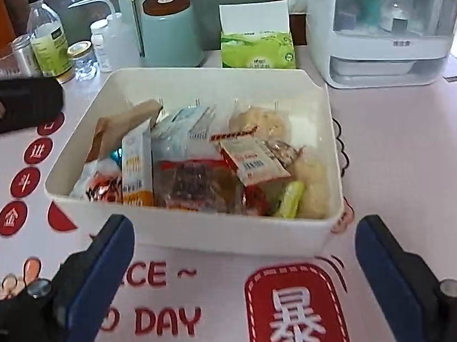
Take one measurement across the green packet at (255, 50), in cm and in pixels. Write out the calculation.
Physical size: about 12.8 cm
Opposite edges: (221, 50), (294, 50)
Apparent size = 294 - 221 = 73 px
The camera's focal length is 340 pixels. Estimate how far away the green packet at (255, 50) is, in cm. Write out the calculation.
Depth = focal length * physical size / apparent size = 340 * 12.8 / 73 = 59.6 cm
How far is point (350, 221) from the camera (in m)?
0.384
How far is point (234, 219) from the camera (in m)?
0.296
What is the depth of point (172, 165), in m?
0.377
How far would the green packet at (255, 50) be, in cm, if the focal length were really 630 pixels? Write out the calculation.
Depth = focal length * physical size / apparent size = 630 * 12.8 / 73 = 110.5 cm
